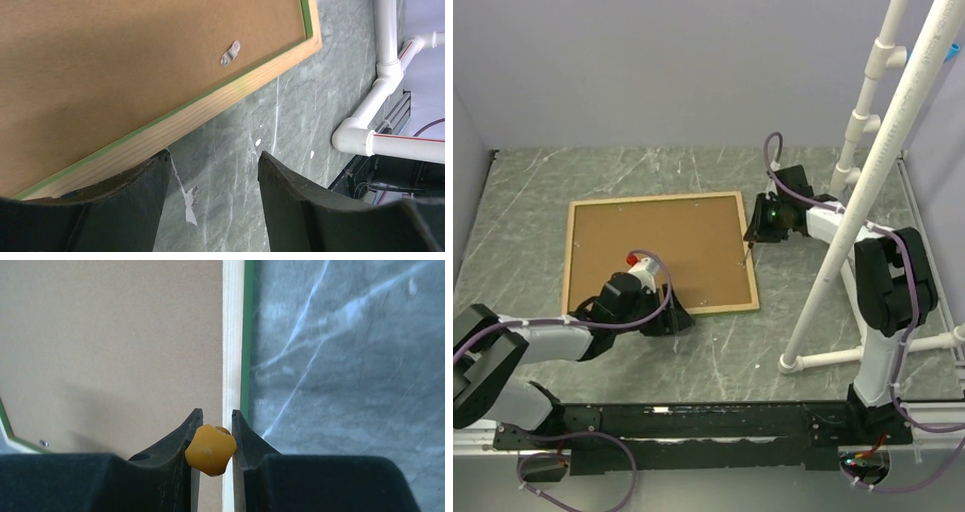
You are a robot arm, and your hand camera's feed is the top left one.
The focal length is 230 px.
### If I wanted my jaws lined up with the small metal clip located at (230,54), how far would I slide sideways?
Right by 0.4 inches.

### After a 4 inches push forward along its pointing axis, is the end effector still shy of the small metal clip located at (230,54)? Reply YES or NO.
NO.

